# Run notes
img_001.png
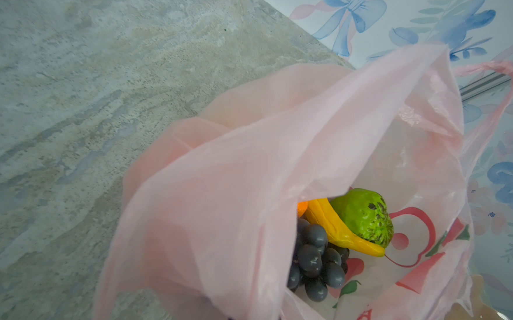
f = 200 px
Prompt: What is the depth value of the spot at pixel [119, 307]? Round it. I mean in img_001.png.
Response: 12 cm

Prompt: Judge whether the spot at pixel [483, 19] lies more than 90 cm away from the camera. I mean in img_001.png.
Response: no

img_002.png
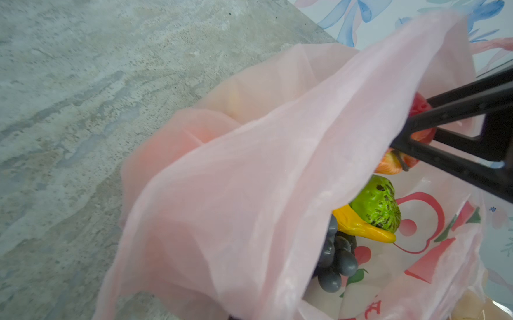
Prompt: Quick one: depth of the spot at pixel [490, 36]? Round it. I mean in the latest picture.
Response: 49 cm

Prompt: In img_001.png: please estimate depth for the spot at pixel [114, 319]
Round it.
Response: 12 cm

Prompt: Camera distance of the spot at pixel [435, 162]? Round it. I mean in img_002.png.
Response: 11 cm

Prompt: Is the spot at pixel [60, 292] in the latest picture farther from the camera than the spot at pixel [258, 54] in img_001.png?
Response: no

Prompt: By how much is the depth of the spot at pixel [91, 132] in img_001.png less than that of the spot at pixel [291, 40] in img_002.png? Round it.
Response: 18 cm

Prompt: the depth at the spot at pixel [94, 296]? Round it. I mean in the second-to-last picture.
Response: 12 cm

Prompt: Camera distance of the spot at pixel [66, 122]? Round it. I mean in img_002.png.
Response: 13 cm

